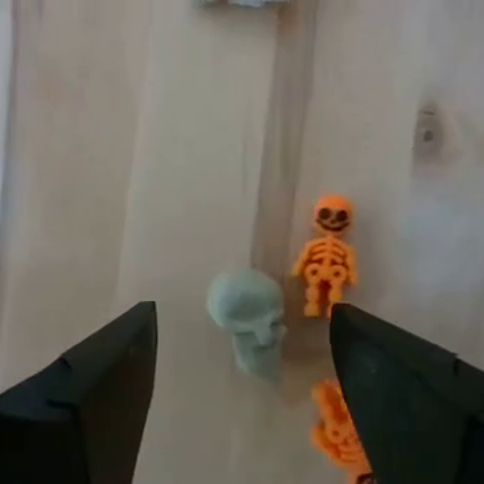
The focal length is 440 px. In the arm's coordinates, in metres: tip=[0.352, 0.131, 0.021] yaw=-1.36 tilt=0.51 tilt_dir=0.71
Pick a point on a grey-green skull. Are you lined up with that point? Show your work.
Grey-green skull: pixel (252, 323)
Going straight down, the gripper lands at: (253, 318)
Gap right in the image: about 0.000 m
Gap up in the image: about -0.001 m
Image right, in the arm's axes = (cos(yaw), sin(yaw)) = (cos(-1.36), sin(-1.36)) = (0.209, -0.978)
Image up, in the arm's axes = (-sin(yaw), cos(yaw)) = (0.978, 0.209)
Move = gap right * image right + gap up * image up = 0.000 * (0.209, -0.978) + (-0.001) * (0.978, 0.209) = (-0.001, 0.000) m
Goal = tip + move = (0.352, 0.131) + (-0.001, 0.000) = (0.351, 0.131) m
Distance to move = sqrt((-0.001)^2 + 0.000^2) = 0.001 m
Lined up (within 0.02 m)? 0.001 < 0.02, so yes
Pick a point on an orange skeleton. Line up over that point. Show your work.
Orange skeleton: pixel (326, 256)
Going straight down, the gripper lands at: (253, 318)
Gap right in the image: about 0.020 m
Gap up in the image: about 0.017 m
Image right, in the arm's axes = (cos(yaw), sin(yaw)) = (cos(-1.36), sin(-1.36)) = (0.209, -0.978)
Image up, in the arm's axes = (-sin(yaw), cos(yaw)) = (0.978, 0.209)
Move = gap right * image right + gap up * image up = 0.020 * (0.209, -0.978) + 0.017 * (0.978, 0.209) = (0.021, -0.016) m
Goal = tip + move = (0.352, 0.131) + (0.021, -0.016) = (0.373, 0.115) m
Distance to move = sqrt(0.021^2 + (-0.016)^2) = 0.026 m
Lined up already (within 0.02 m)? 0.026 >= 0.02, so no
